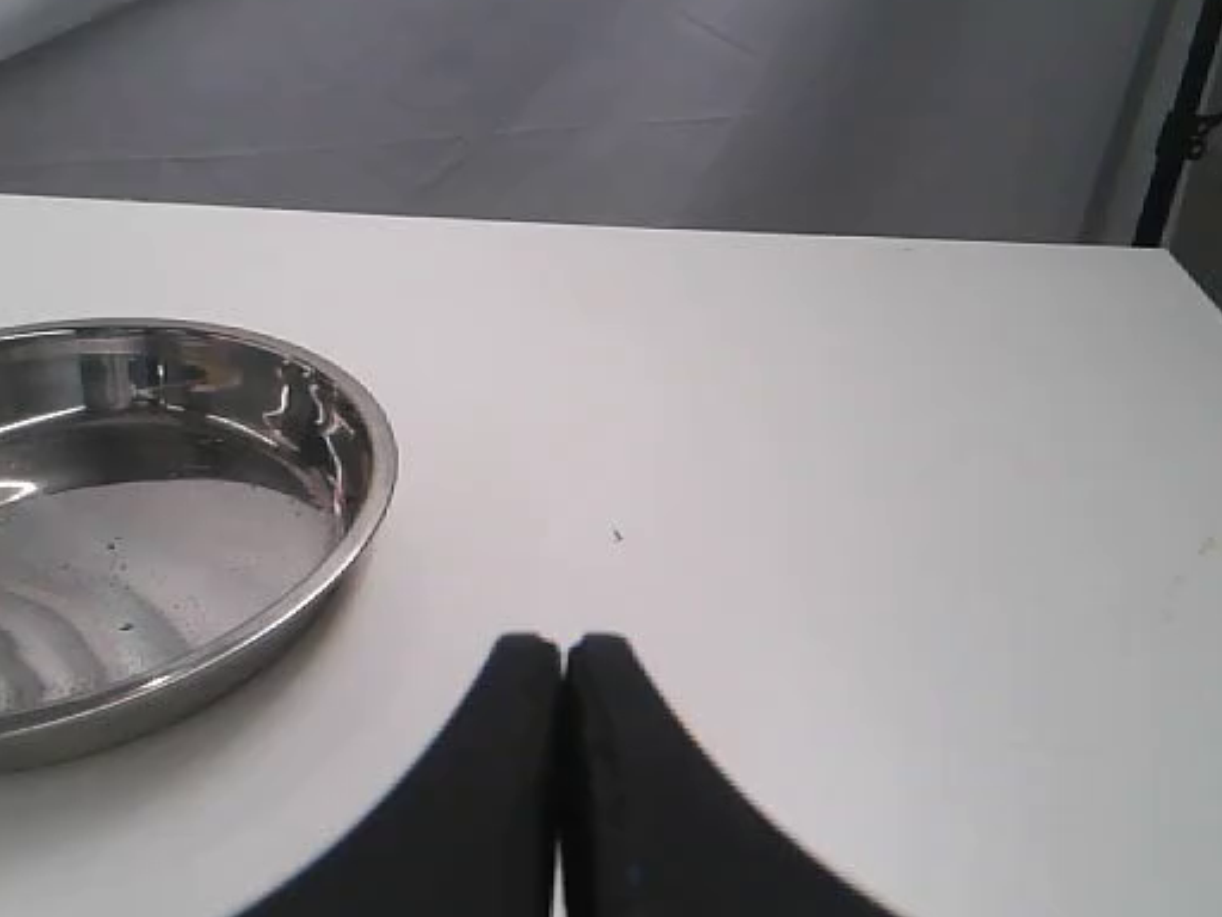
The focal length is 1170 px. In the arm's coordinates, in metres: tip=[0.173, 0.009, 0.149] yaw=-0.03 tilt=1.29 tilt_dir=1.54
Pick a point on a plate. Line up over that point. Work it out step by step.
Plate: pixel (368, 507)
Where the gripper would land: below the image
Error right in the image ≈ -0.054 m
Error up in the image ≈ 0.217 m
Image right, in the arm's axes = (cos(yaw), sin(yaw)) = (cos(-0.03), sin(-0.03)) = (1.000, -0.030)
Image up, in the arm's axes = (-sin(yaw), cos(yaw)) = (0.030, 1.000)
Move = error right * image right + error up * image up = -0.054 * (1.000, -0.030) + 0.217 * (0.030, 1.000) = (-0.047, 0.219) m
Goal = tip + move = (0.173, 0.009) + (-0.047, 0.219) = (0.126, 0.228) m
Length of the move = sqrt((-0.047)^2 + 0.219^2) = 0.224 m
Already lined up (within 0.02 m)? 0.224 >= 0.02, so no
